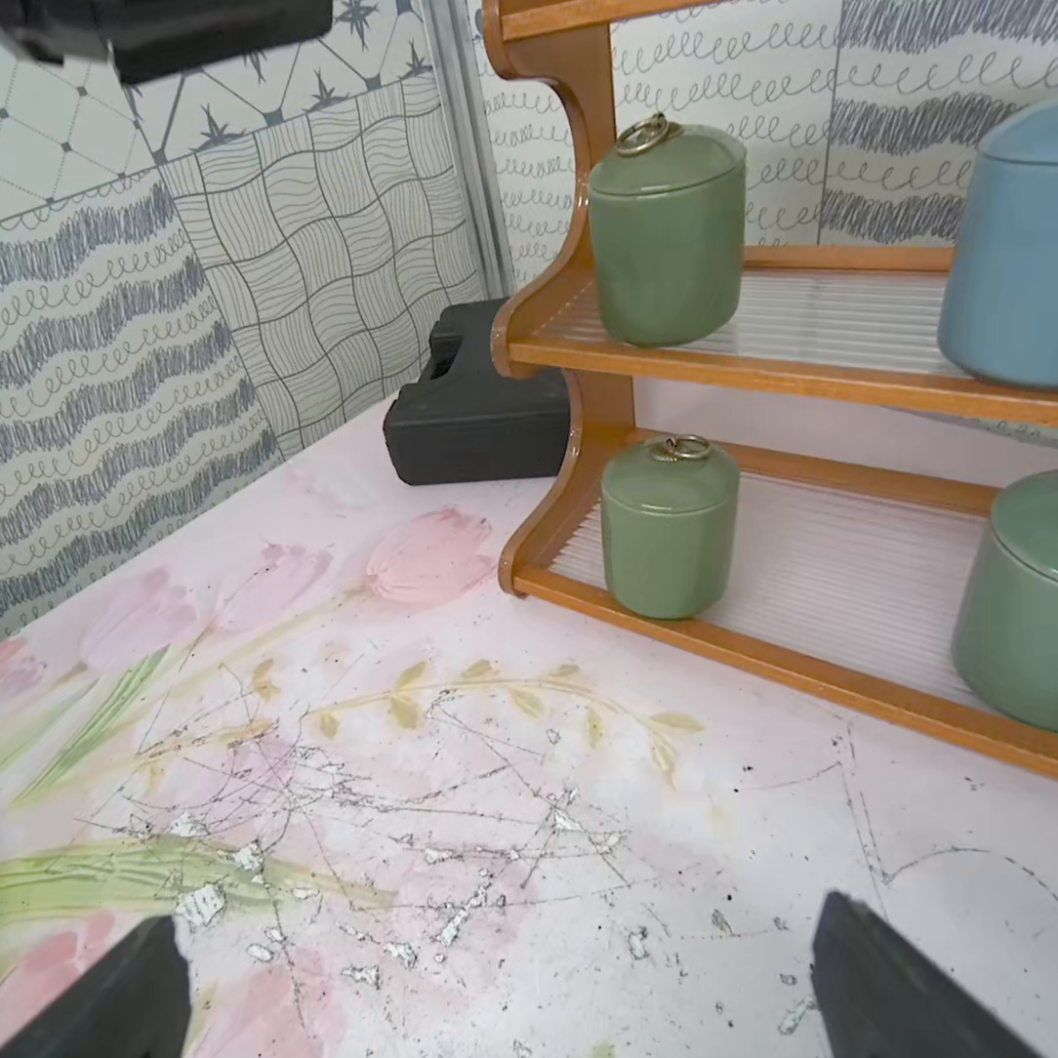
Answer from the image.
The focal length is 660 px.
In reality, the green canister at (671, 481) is 7.0 cm wide.
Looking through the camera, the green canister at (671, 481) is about 34.9 cm away.
